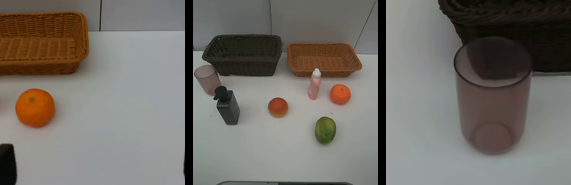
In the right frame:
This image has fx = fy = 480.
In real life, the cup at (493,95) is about 11 cm long.
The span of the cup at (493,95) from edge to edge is 6 cm.
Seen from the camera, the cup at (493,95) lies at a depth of 40 cm.
